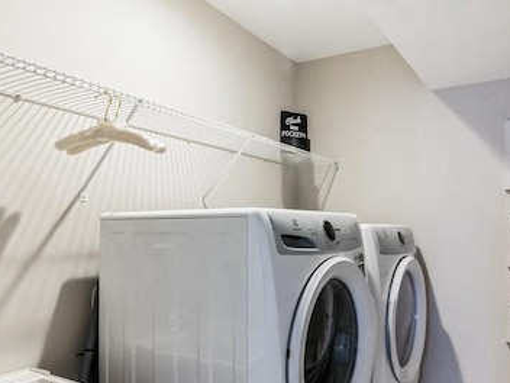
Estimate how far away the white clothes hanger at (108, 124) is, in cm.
135.3
